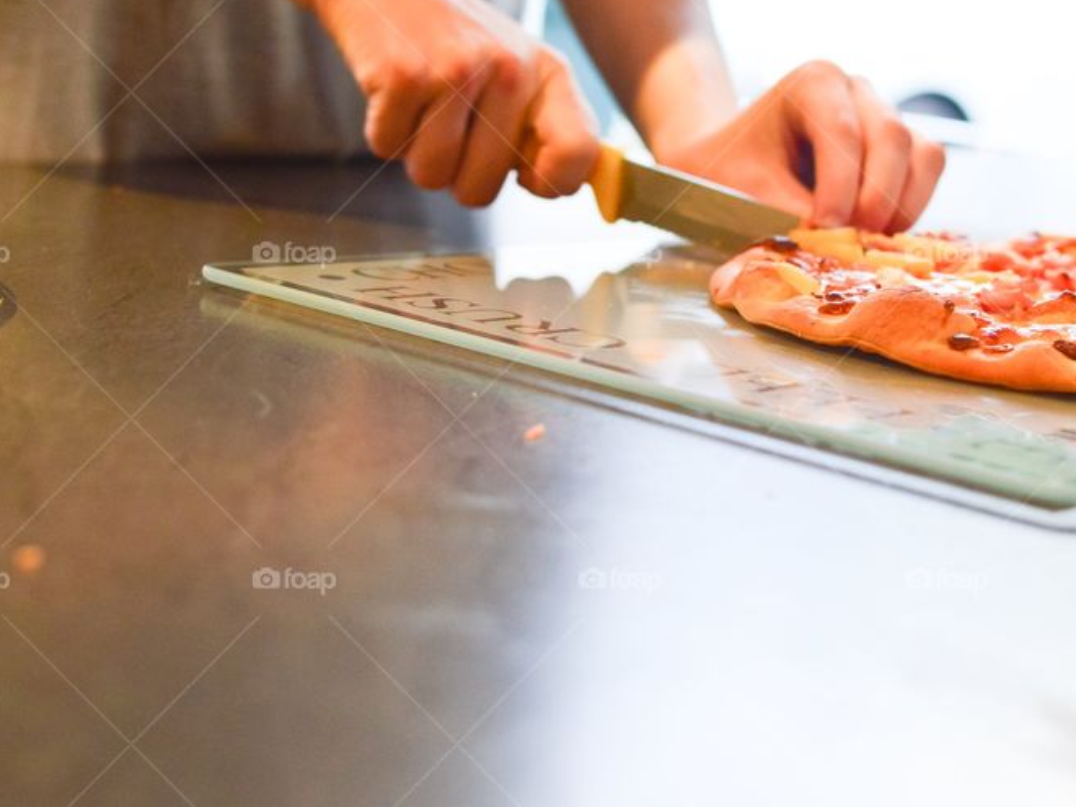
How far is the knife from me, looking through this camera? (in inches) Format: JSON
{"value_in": 45.4}
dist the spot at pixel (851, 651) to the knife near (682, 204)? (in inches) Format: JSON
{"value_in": 18.2}
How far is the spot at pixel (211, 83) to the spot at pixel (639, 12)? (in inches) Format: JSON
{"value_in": 10.5}
